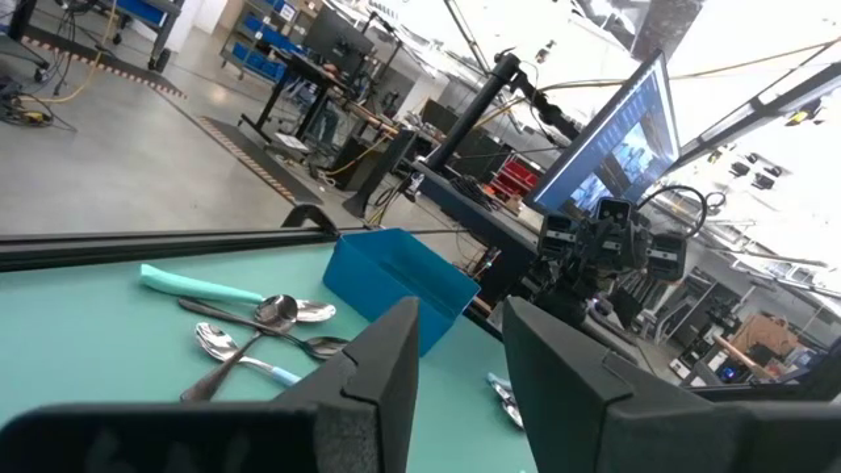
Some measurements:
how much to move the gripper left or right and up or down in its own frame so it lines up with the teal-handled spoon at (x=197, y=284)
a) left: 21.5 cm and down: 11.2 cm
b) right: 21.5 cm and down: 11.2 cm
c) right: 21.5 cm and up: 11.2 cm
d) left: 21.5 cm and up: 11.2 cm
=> a
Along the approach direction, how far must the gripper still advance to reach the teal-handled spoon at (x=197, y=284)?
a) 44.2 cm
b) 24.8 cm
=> b
